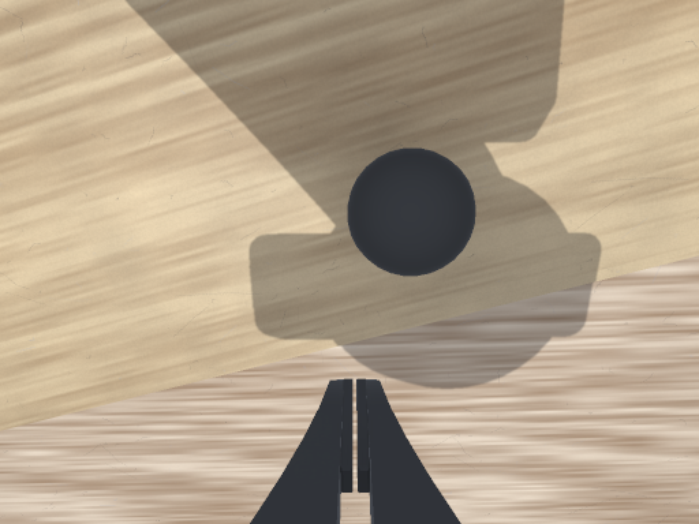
Q1. Say which is nearer to the lens: point [511, 67] or the ball at [411, 212].
A1. That's the ball at [411, 212].

Q2. Say which is nearer to the lens: point [115, 433] or point [261, 270].
A2. That's point [261, 270].

Q3. Say which is nearer to the lens: point [526, 318] or point [526, 23].
A3. That's point [526, 23].

Q4. Give me the depth of point [524, 75]. Give it in inches.
A4. 5.8 inches or so.

Q5. How far away from the viewer does point [333, 190] sit? Give it in inches.
A5. Estimated at 6.3 inches.

Q6. Please give distance of point [261, 270] from the ball at [411, 212]. Give it in inches.
A6. The distance is about 2.8 inches.

Q7. What distance separates point [526, 23] from point [333, 190]? Give it in inches.
A7. Straight line: 3.2 inches.

